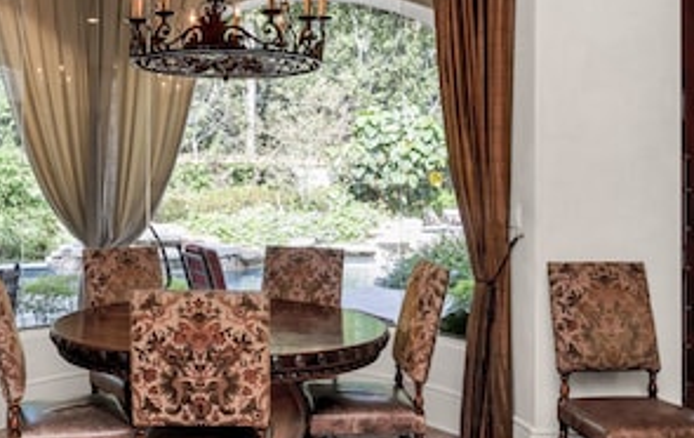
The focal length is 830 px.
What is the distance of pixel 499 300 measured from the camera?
422 cm

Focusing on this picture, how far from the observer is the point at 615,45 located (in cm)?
403

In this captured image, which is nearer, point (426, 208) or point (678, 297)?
point (678, 297)

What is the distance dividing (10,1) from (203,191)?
169cm

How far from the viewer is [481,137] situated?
4.26m

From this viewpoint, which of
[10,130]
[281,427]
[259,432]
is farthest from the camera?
[10,130]

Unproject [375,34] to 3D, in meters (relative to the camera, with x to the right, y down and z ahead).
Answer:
(0.17, -1.14, 5.16)

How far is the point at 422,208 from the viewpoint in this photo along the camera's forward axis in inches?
203

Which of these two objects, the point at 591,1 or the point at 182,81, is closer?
the point at 591,1

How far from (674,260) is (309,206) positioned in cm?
211

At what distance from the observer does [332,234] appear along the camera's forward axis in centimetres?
533

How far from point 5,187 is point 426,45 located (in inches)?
103

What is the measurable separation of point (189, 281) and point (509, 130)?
201 centimetres

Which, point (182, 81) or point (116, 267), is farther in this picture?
point (182, 81)

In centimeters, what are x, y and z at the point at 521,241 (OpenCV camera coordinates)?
(81, 10, 416)

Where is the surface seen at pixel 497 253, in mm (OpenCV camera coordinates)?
(710, 155, 4227)

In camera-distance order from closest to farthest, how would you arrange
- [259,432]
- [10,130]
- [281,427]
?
[259,432] < [281,427] < [10,130]

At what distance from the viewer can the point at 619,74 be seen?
13.3ft

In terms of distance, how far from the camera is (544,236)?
4035 mm

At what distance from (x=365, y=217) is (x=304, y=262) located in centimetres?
85

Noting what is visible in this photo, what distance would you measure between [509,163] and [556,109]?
0.36m

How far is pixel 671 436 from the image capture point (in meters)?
3.48

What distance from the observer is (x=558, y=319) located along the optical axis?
3.91 metres
